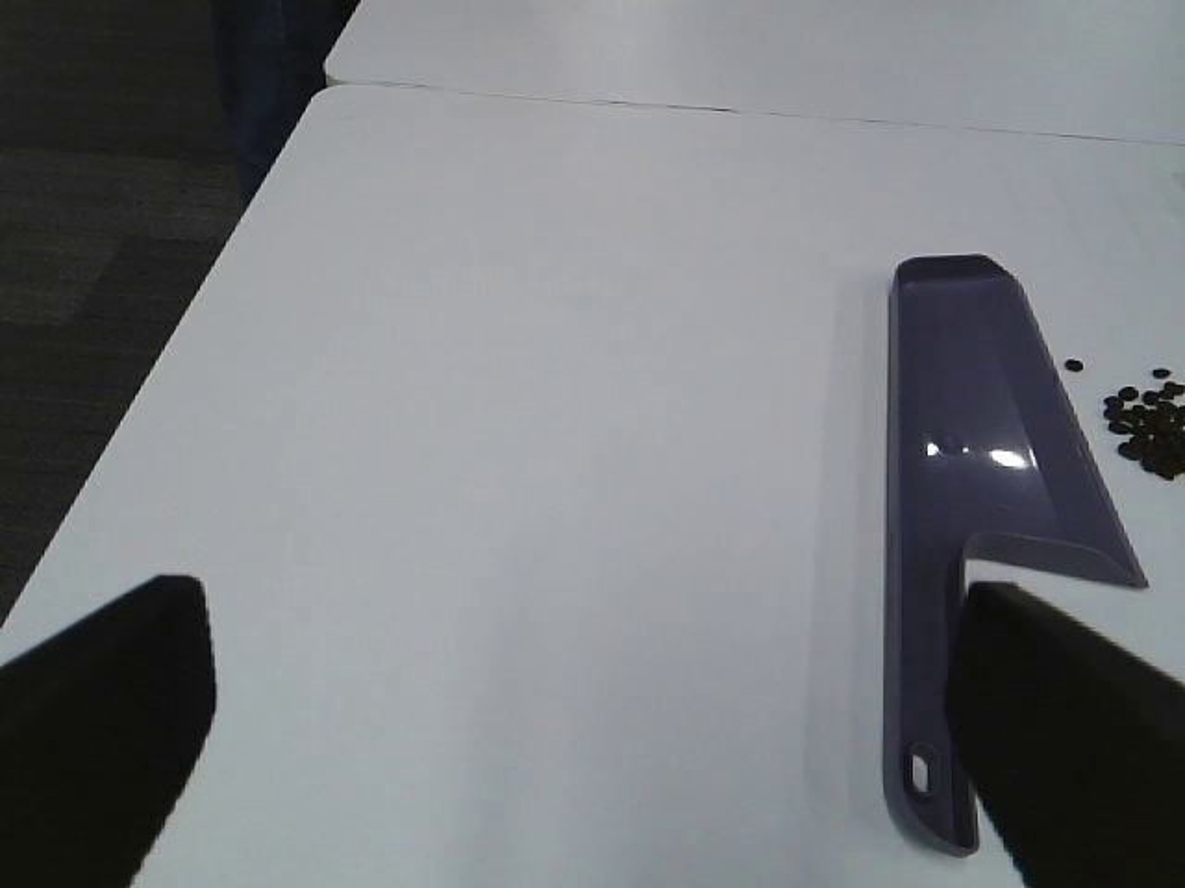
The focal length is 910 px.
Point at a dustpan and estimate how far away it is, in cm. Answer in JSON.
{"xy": [982, 428], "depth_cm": 45.0}
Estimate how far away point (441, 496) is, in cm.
42.7
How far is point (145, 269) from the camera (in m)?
1.632
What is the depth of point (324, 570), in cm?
39.9
